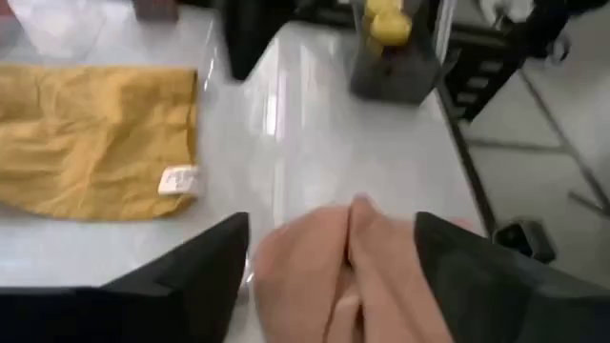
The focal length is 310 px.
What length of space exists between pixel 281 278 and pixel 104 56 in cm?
40.2

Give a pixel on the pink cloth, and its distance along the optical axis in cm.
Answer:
(353, 257), 29.3 cm

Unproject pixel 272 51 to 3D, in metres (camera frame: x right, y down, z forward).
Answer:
(-0.057, -0.198, 0.500)

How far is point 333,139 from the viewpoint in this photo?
1.365 ft

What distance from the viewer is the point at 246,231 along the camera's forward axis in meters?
0.101

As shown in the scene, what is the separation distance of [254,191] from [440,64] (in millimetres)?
304

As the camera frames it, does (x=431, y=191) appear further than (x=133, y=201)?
Yes

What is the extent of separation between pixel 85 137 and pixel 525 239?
1.604 feet

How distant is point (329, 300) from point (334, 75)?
34.6 cm

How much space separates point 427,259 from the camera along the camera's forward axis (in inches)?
3.73

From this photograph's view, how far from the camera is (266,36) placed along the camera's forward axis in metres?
0.220

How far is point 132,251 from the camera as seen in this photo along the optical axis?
29.4 cm

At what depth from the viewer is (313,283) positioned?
0.277m

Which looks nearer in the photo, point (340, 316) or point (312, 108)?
point (340, 316)

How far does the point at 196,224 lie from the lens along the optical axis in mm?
320

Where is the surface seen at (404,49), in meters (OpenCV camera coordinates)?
(0.130, -0.167, 0.410)

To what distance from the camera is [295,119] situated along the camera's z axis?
42.6 cm

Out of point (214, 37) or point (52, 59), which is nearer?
point (52, 59)
